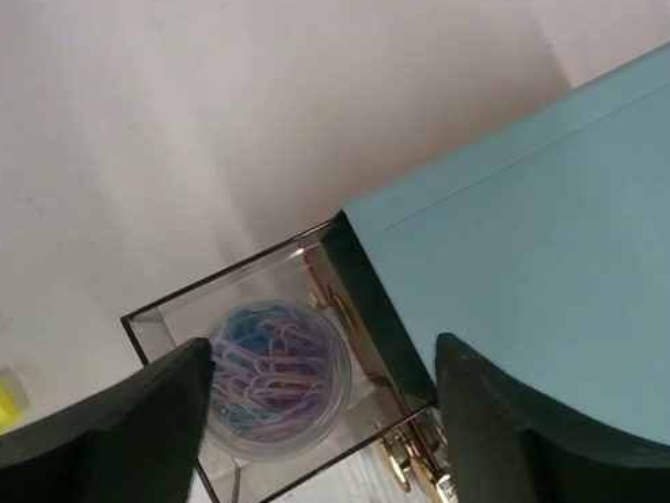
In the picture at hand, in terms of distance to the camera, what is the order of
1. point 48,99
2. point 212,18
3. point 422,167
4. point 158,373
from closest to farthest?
point 158,373 → point 422,167 → point 48,99 → point 212,18

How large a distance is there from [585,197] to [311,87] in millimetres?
197

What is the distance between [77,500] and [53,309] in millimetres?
261

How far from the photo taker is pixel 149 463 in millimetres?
98

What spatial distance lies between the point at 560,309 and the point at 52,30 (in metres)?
0.32

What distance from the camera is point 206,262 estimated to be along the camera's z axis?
0.32m

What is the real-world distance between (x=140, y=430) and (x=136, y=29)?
30.1cm

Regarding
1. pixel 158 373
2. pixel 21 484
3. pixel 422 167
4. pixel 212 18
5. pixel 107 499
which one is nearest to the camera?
pixel 21 484

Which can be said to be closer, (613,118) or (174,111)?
(613,118)

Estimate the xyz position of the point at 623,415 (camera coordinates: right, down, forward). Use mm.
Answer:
(108, 61, 194)

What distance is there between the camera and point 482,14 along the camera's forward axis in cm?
37.1

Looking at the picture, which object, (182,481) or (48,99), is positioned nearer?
(182,481)

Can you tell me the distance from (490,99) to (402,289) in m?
0.23

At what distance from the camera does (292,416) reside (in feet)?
0.63

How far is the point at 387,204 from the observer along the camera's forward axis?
18.8 cm

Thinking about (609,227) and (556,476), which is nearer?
(556,476)

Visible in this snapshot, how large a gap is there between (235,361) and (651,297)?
15.9 cm

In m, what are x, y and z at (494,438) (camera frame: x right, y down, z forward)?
(0.027, 0.031, 0.088)

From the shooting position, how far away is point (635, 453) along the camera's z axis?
6.5 cm

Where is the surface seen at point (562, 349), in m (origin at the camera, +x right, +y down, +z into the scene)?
(0.083, 0.036, 0.194)

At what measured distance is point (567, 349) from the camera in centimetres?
19.4

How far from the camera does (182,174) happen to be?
0.32m

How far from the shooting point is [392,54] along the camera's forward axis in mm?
356
